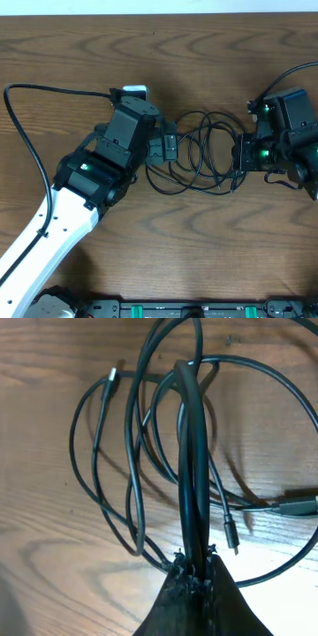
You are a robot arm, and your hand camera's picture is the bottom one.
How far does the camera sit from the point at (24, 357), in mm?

359 millimetres

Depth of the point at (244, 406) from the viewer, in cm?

23.2 centimetres

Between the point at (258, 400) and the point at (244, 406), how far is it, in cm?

1.2 centimetres

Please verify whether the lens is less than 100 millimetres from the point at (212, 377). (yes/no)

no

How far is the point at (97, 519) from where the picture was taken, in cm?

32.2 centimetres

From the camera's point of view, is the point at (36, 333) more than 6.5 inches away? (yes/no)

yes

